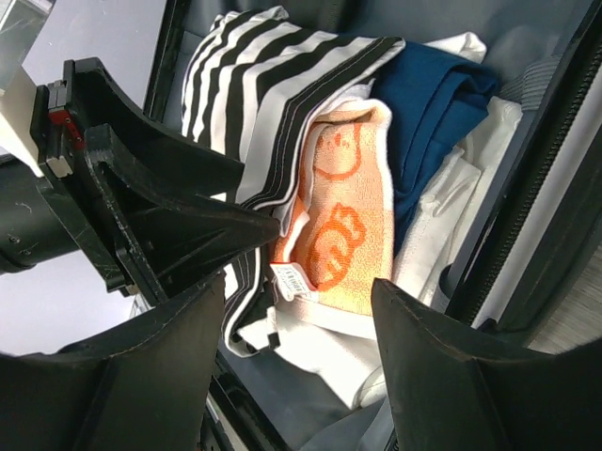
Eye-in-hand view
### In the real world, how long is the orange printed towel?
14.8 centimetres

### So which is further, the striped garment @ 264,74 or the blue garment @ 437,93?
the striped garment

